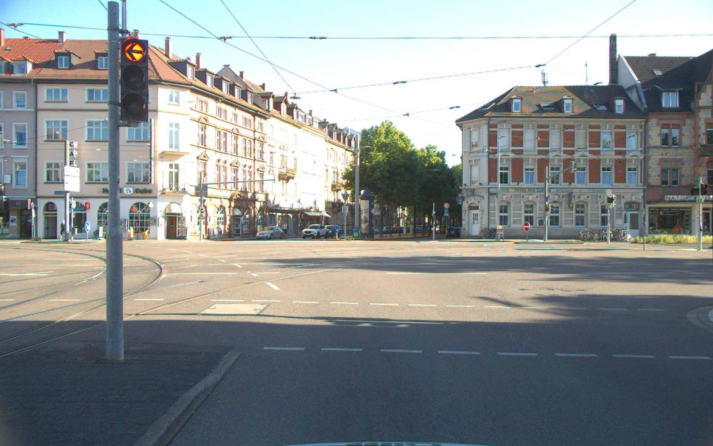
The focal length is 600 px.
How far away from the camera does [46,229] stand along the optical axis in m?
57.5

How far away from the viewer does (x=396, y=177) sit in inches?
2698

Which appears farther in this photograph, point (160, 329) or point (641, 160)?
point (641, 160)

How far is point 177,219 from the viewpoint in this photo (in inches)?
2309

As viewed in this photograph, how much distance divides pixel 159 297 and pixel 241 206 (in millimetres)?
59546

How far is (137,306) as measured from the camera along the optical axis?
391 inches

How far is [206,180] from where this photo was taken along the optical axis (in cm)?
5820

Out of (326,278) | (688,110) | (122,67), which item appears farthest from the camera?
(688,110)

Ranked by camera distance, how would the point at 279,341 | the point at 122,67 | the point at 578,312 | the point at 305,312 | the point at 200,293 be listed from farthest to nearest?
the point at 200,293 > the point at 578,312 > the point at 305,312 > the point at 279,341 > the point at 122,67

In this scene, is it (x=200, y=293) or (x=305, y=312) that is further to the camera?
(x=200, y=293)

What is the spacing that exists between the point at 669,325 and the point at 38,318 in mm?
9372

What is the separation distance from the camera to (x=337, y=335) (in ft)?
25.6

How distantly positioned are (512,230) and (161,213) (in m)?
33.6

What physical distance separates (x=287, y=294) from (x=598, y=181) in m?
52.7

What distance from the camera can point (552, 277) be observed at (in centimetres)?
1595

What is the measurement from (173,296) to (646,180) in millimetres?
56533

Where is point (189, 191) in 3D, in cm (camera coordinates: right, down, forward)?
(-1689, -263, 5879)

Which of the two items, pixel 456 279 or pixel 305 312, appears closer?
pixel 305 312

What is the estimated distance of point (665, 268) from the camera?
18805 mm

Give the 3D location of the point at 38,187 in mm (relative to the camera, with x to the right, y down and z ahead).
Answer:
(-30768, -2862, 56890)

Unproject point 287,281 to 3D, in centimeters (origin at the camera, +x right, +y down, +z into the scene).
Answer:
(-176, 138, 1414)

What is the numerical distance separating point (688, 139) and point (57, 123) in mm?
60838

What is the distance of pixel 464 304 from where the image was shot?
35.6ft
